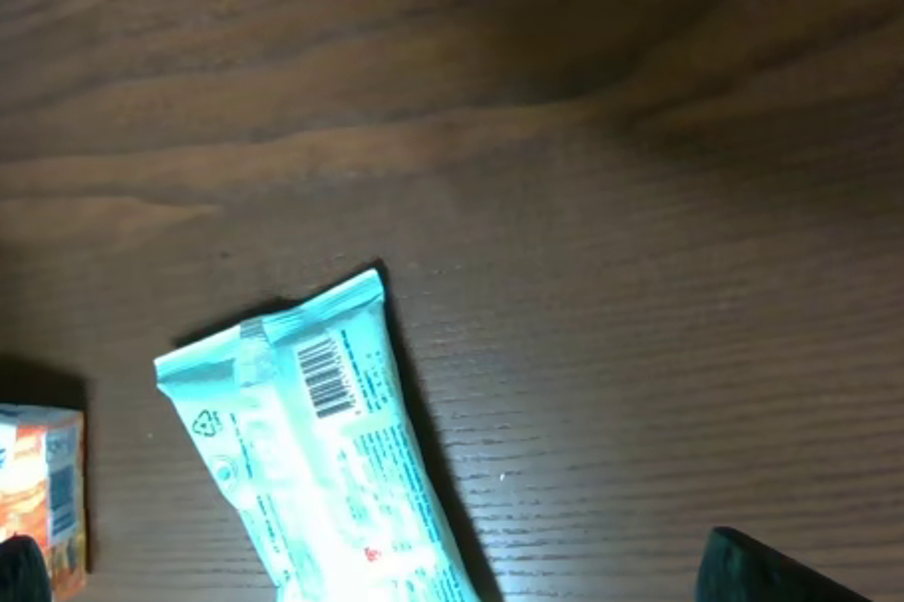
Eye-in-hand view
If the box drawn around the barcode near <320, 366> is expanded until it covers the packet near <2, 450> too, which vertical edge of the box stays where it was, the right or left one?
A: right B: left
A

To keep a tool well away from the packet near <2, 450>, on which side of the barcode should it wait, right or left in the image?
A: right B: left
A

